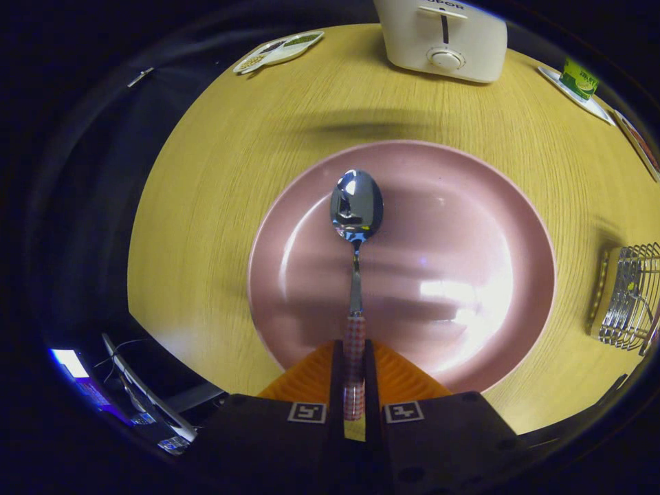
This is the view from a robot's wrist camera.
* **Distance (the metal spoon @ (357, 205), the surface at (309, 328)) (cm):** 10.8
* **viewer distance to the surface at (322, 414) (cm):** 5.7
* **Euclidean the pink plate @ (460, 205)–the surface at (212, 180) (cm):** 25.6
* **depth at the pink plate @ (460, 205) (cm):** 13.7
